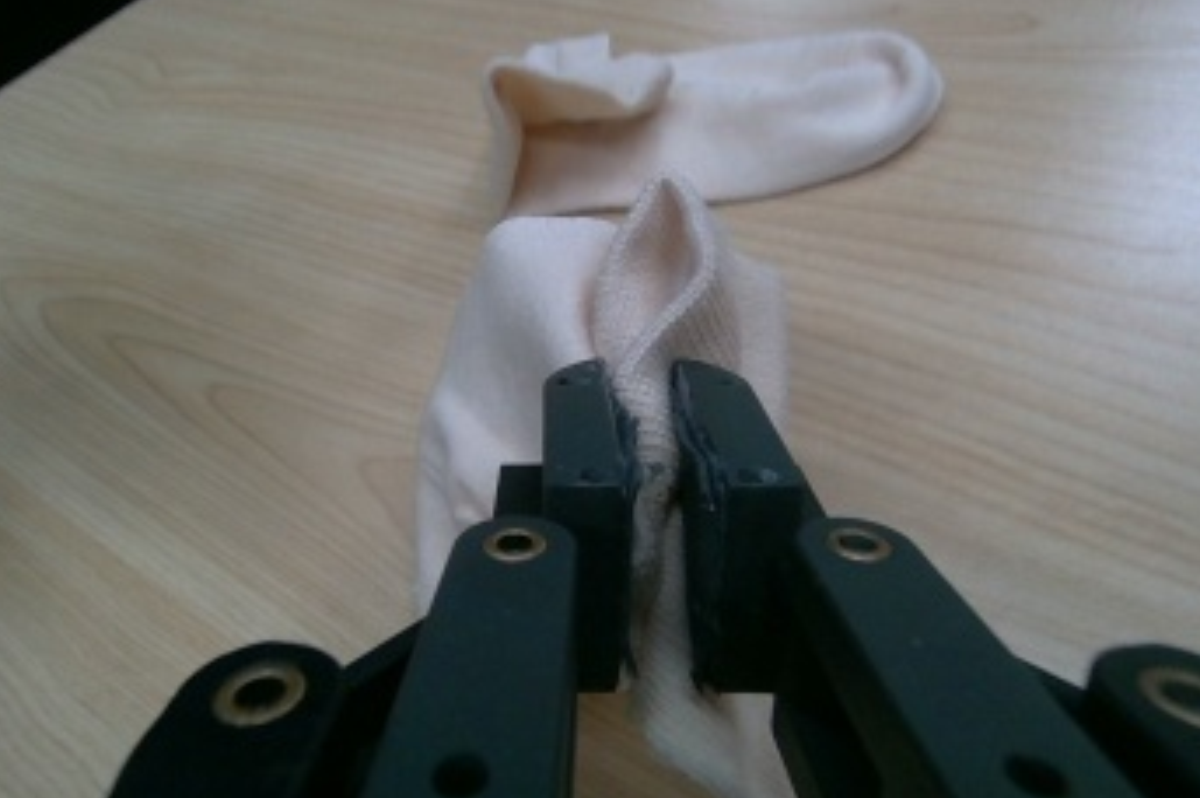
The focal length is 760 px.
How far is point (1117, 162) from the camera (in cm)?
19.2
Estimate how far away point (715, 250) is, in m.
0.114
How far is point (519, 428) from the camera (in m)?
0.120
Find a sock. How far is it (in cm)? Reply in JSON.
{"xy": [764, 117], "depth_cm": 21.3}
